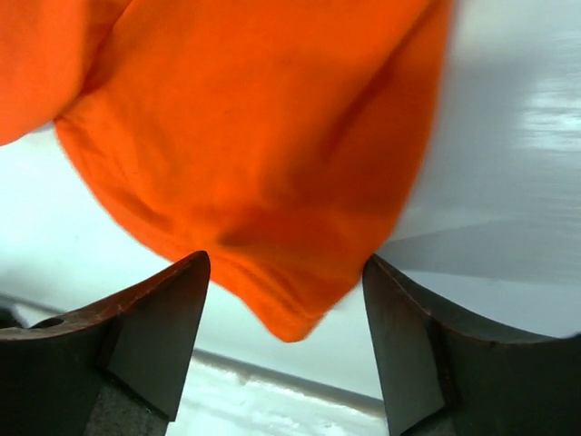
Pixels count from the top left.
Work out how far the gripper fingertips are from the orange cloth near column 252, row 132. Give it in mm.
56 mm, roughly.

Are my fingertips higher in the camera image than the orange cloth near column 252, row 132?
No.

